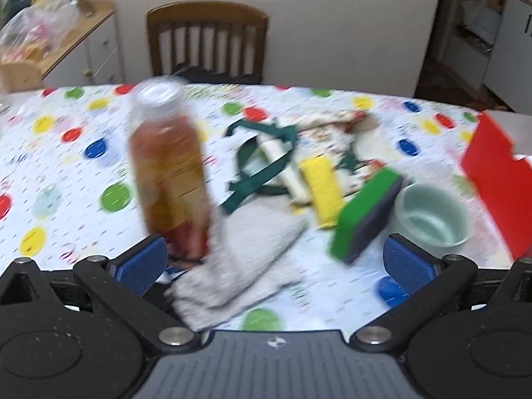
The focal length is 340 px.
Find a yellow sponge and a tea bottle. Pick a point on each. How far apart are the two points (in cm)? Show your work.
Yellow sponge: pixel (322, 189), depth ≈ 39.8 cm
Tea bottle: pixel (169, 166), depth ≈ 25.0 cm
Gap across the image ≈ 14.1 cm
Depth gap = 39.8 - 25.0 = 14.8 cm
Straight-line distance = √(gap across the image² + depth gap²) = √(14.1² + 14.8²) = 20.4 cm
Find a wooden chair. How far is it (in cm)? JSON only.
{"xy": [207, 41], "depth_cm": 120.3}
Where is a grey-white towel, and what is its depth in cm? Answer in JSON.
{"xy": [241, 257], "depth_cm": 31.4}
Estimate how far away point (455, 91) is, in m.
2.601
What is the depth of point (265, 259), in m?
0.325
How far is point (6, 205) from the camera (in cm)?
35.4
